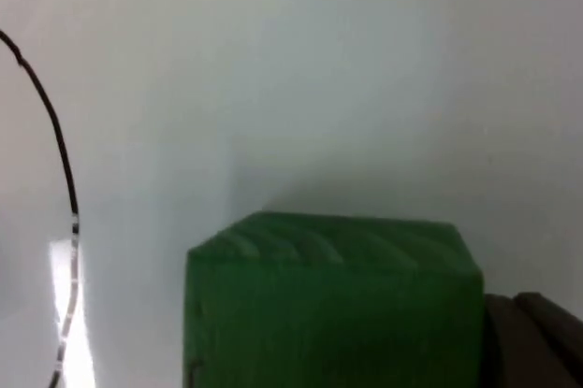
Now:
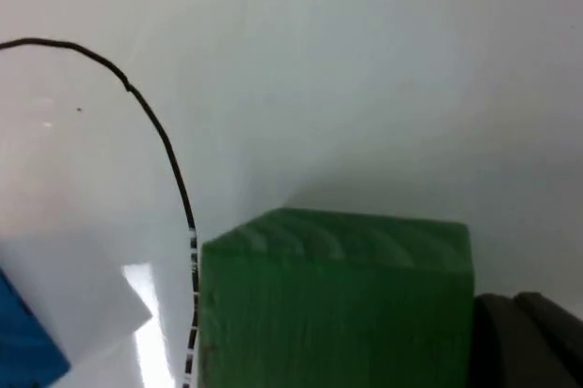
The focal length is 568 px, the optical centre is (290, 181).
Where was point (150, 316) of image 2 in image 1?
[25, 300]
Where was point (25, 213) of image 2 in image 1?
out of view
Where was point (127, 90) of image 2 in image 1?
[19, 64]
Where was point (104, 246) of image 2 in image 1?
out of view
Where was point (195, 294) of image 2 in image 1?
[72, 282]
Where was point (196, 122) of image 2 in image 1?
[89, 106]
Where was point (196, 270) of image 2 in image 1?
[76, 257]
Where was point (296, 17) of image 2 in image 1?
[198, 10]
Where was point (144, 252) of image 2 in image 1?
[24, 235]
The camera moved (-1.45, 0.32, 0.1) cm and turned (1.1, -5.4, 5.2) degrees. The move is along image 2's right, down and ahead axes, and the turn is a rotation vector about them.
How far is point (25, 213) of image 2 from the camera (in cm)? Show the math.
Same point in image 1: out of view, so can't triangulate
Depth ≈ 17.4 cm
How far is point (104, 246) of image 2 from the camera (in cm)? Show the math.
Same point in image 1: out of view, so can't triangulate
Depth ≈ 16.7 cm
